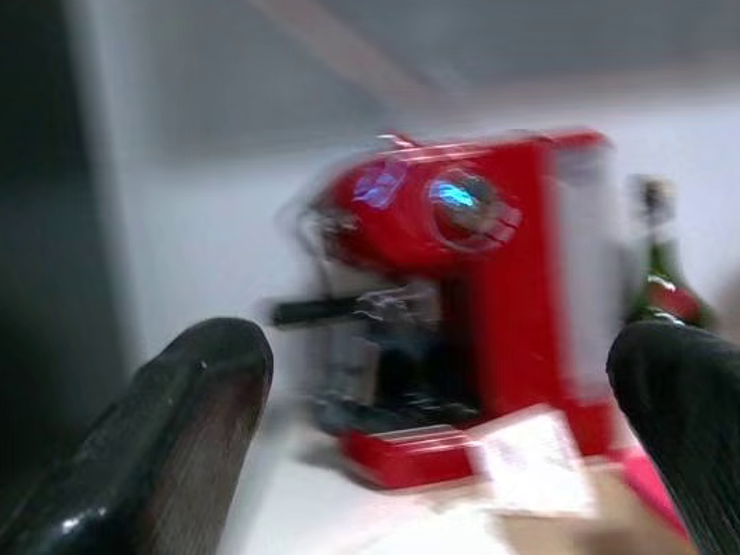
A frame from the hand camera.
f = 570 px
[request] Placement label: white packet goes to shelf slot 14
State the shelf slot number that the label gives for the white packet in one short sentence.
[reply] The white packet goes to shelf slot 14.
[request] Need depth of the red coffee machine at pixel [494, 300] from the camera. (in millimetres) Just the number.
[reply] 447
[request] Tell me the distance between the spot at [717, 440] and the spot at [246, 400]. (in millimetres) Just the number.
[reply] 65
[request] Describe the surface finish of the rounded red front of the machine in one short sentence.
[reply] It is smooth and glossy, with bright reflections on it.
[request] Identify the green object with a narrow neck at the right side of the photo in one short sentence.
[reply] It is a green bottle.
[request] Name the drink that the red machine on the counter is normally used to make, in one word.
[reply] Coffee
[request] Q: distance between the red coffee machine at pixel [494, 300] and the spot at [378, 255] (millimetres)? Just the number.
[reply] 99
